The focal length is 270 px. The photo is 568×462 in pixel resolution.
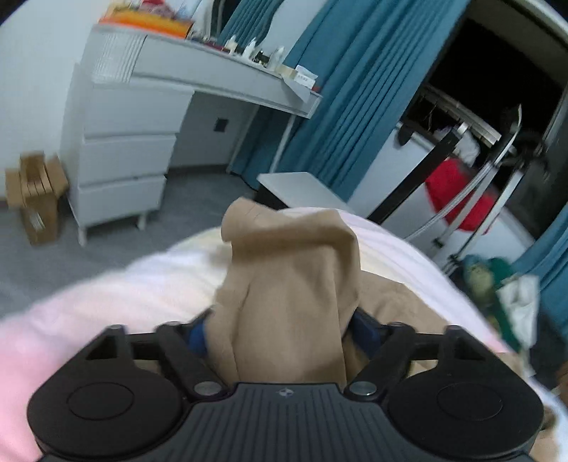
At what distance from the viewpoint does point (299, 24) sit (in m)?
1.155

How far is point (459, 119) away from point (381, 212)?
1.512 metres

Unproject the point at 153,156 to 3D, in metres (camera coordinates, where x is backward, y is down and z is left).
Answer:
(-0.788, -0.311, 0.443)

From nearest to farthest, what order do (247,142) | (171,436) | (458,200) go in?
(171,436) → (458,200) → (247,142)

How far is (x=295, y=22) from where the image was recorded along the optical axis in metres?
1.118

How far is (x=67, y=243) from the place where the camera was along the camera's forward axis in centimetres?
75.7

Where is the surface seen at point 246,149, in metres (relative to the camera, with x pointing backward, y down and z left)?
(-1.591, -0.623, 0.238)

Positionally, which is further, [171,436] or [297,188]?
[297,188]

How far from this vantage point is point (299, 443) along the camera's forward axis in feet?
0.146

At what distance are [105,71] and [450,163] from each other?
1.241 meters

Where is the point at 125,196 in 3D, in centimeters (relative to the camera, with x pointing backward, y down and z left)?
(-81.5, -18.4, 56.5)

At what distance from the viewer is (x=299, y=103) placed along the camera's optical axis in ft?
3.957

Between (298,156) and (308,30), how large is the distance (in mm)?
842

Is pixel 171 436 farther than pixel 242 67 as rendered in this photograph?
No

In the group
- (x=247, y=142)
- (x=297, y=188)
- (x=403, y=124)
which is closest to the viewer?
(x=297, y=188)

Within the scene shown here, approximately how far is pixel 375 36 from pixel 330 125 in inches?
25.39

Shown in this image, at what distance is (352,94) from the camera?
1.296 meters

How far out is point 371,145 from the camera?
130.9 centimetres

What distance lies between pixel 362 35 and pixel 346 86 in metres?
0.372

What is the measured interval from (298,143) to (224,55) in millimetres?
849

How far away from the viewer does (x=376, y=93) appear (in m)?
1.199

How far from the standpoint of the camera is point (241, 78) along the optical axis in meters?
0.823
